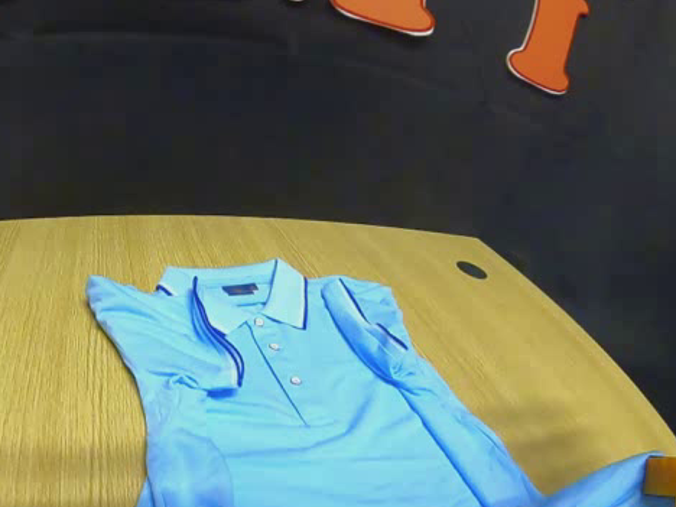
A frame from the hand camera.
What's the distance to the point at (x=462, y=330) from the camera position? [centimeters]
Close to 56.2 centimeters.
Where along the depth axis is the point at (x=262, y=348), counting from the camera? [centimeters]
Its depth is about 41.0 centimeters.
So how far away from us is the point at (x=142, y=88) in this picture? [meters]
That's 0.514 meters.
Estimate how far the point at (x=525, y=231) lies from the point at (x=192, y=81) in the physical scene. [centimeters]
~69.5 centimeters
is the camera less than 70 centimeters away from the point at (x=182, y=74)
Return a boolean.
True
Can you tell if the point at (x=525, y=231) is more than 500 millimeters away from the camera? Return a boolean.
True
